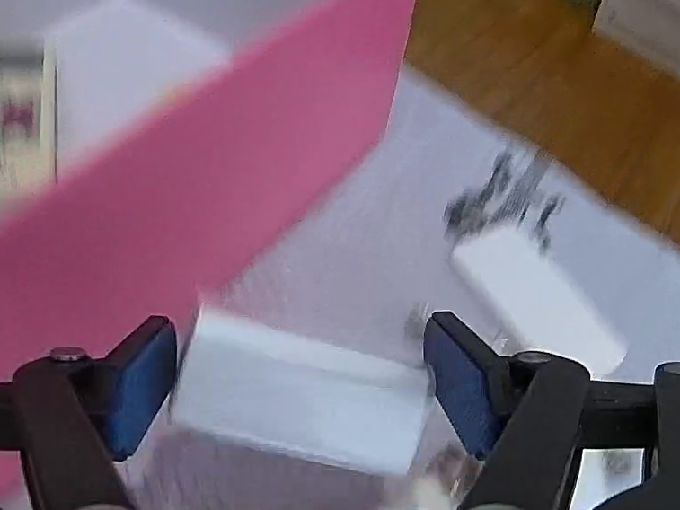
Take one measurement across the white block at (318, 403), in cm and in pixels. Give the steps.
True span: about 4.9 cm
Opposite edges: (181, 365), (422, 432)
Span in the image = sqrt((422 - 181)^2 + (432 - 365)^2) = 250 px
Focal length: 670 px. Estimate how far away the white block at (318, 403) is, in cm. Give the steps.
Distance from the camera = focal length * true span / span in the image = 670 * 4.9 / 250 = 13.1 cm
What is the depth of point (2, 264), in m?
0.14
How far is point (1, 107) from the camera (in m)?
0.28
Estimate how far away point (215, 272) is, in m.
0.25
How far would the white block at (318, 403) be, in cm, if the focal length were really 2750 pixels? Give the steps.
Distance from the camera = focal length * true span / span in the image = 2750 * 4.9 / 250 = 53.9 cm
